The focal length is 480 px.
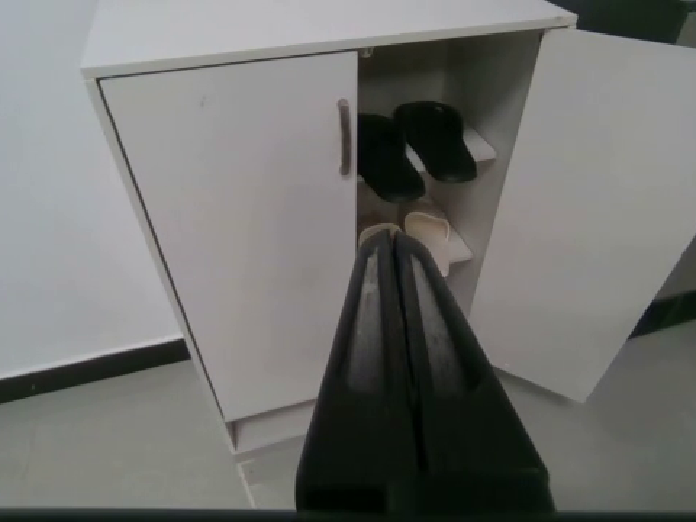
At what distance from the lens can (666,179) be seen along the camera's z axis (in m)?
0.554

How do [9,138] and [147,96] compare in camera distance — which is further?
[9,138]

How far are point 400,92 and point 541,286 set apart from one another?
391mm

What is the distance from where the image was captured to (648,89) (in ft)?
1.668

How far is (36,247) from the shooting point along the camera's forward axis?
0.800m

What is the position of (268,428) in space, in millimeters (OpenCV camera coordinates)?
(-155, 328, 932)

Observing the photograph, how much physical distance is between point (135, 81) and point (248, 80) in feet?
0.319

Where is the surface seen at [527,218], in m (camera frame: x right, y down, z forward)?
(0.253, -0.061, 0.674)

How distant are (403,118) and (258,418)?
24.83 inches

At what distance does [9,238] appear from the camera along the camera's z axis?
30.61 inches

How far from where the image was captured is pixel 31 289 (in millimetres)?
851

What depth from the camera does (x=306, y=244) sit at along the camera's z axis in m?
0.604

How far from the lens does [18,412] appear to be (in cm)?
98.4

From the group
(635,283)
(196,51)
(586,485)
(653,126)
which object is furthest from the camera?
(586,485)

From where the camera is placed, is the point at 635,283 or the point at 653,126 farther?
the point at 635,283

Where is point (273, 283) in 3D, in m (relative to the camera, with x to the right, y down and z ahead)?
(-0.098, 0.030, 0.630)

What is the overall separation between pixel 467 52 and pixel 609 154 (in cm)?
27.0

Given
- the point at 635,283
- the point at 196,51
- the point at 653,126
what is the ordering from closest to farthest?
the point at 196,51 < the point at 653,126 < the point at 635,283

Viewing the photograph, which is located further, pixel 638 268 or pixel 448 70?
pixel 448 70

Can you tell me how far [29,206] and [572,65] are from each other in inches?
31.18

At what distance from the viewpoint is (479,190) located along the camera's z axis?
75.4 cm

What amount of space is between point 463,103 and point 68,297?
778 millimetres

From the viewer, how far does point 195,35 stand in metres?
0.440
